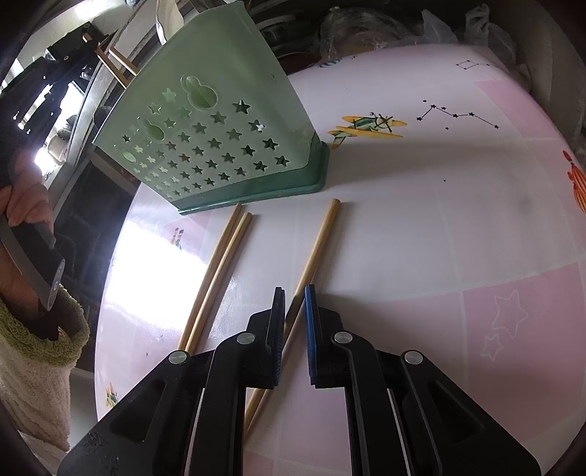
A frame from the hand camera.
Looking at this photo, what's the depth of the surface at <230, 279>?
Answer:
6.2 inches
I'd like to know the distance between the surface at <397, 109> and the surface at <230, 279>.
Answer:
8.0 inches
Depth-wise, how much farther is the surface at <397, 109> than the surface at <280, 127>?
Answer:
1.7 inches
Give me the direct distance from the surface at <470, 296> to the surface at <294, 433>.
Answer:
4.5 inches
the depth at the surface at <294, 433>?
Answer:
3.4 inches
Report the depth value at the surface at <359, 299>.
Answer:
4.3 inches
